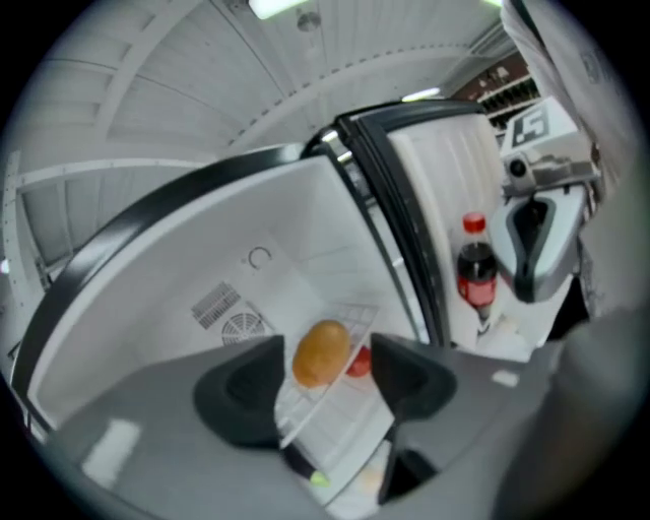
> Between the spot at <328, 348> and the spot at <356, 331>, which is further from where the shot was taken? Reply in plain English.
Depth comparison of the spot at <356, 331> and the spot at <328, 348>: the farther is the spot at <356, 331>.
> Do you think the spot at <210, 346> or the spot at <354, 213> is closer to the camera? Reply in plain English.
Comparing the spot at <210, 346> with the spot at <354, 213>, the nearer to the camera is the spot at <354, 213>.
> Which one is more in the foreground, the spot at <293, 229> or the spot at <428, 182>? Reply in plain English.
Of the spot at <428, 182> and the spot at <293, 229>, the one nearer the lens is the spot at <428, 182>.
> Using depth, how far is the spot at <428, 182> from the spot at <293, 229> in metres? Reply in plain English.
Measured in 3D, the distance from the spot at <428, 182> to the spot at <293, 229> is 0.207 m.
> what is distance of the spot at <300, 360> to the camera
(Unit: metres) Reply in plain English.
The spot at <300, 360> appears at a camera distance of 0.166 m.
